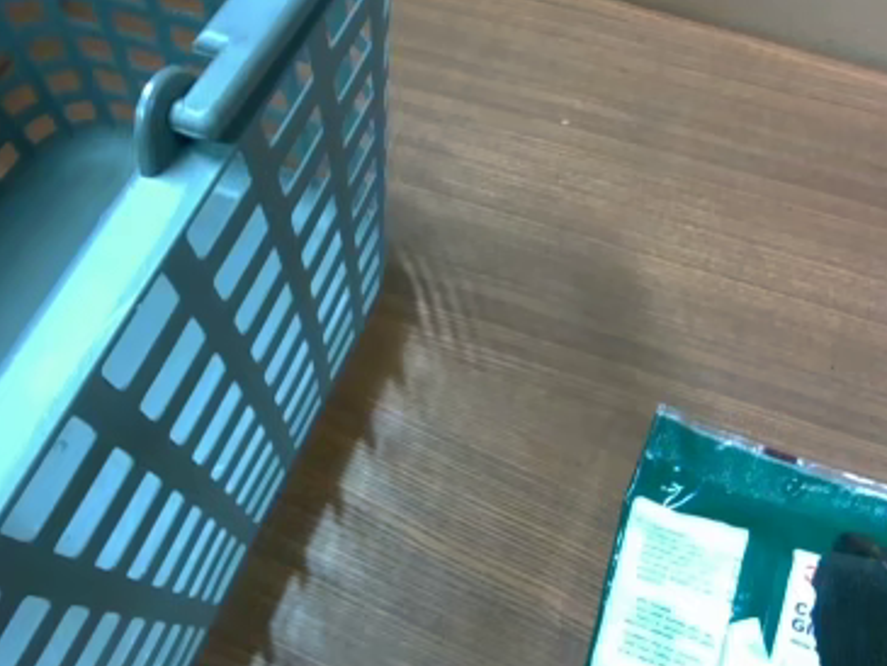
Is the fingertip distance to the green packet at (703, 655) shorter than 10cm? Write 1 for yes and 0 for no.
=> 0
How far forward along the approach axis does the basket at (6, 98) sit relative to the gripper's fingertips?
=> The forward distance from the fingertips along the approach axis to the basket at (6, 98) is 37.3cm.
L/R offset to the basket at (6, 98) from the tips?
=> I need to move sideways to line up with the basket at (6, 98), and the move is 22.4cm to the left.
